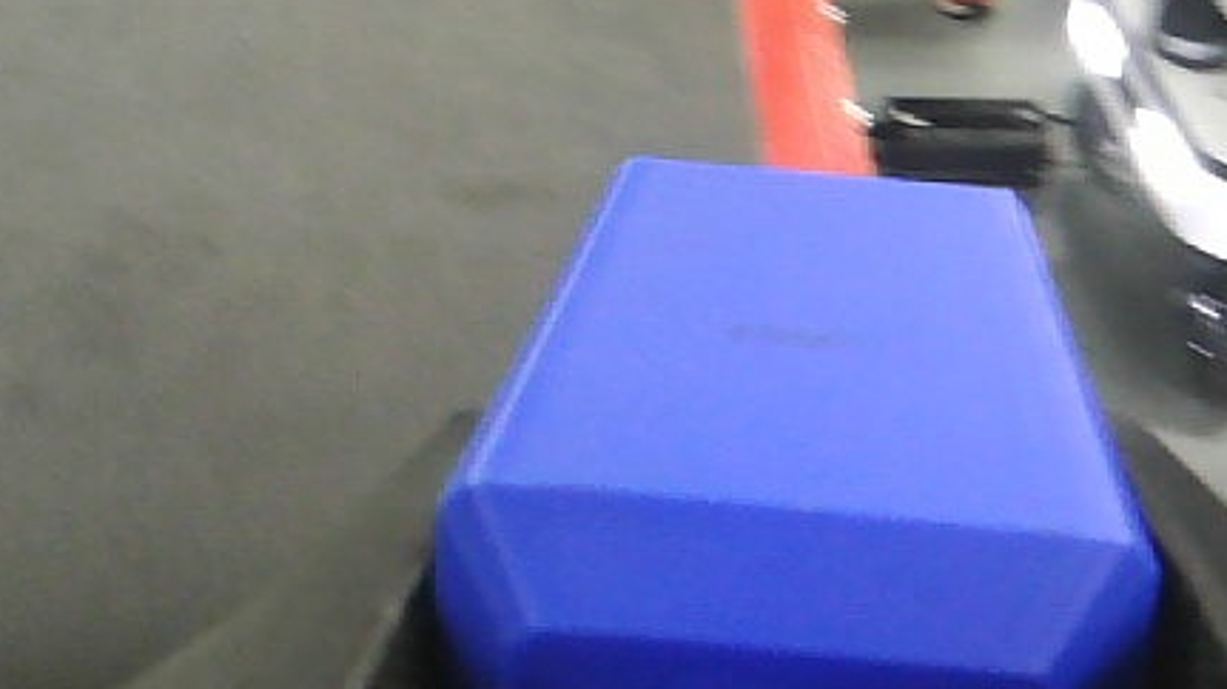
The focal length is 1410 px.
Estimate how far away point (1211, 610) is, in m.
0.086
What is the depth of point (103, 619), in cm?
35.8
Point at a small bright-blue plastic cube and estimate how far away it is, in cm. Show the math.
Position in the image: (795, 545)
Opposite edges: (439, 526), (1140, 526)
Apparent size = 1140 - 439 = 701 px
Real size ≈ 4.4 cm
Distance = focal length × real size / apparent size = 1410 × 4.4 / 701 = 8.9 cm
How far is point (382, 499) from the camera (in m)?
0.102
